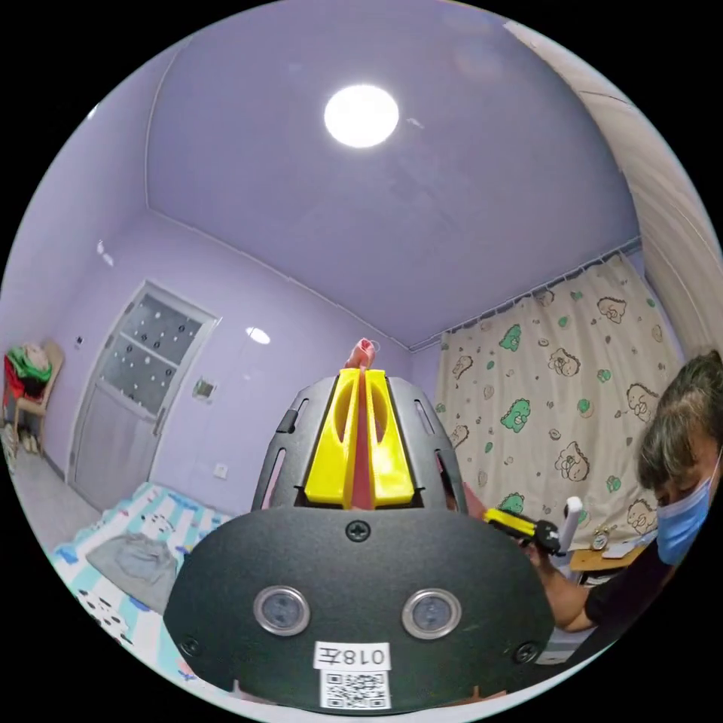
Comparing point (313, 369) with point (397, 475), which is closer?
point (397, 475)

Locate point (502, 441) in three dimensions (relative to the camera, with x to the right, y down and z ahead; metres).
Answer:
(1.060, 0.565, 1.374)

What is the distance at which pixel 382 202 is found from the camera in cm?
131.6

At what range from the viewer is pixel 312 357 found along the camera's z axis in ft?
6.950

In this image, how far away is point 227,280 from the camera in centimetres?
178.9

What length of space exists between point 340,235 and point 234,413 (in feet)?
5.955

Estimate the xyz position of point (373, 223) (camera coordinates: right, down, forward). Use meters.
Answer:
(0.068, -1.183, 1.488)

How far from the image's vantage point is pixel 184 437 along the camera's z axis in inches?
52.47

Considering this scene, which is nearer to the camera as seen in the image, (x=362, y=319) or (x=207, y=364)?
(x=207, y=364)

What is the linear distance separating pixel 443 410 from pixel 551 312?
54.24 inches

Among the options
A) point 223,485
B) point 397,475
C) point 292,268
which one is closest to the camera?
point 397,475

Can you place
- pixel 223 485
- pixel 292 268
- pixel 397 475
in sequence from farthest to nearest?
pixel 292 268 > pixel 223 485 > pixel 397 475

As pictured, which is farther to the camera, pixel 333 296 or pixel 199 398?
pixel 333 296

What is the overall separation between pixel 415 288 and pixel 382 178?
107.4 cm

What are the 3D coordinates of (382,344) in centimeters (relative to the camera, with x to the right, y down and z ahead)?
(21.1, -30.4, 265.7)

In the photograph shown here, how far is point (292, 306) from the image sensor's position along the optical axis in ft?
6.950

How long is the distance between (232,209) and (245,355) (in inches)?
57.54

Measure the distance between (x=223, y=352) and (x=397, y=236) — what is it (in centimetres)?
182.7

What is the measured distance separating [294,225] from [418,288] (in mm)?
1338

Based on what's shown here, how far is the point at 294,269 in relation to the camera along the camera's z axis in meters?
2.070

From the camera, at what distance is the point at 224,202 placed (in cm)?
135.9

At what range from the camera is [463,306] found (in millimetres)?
2022

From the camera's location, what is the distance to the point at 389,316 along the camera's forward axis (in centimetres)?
242.7
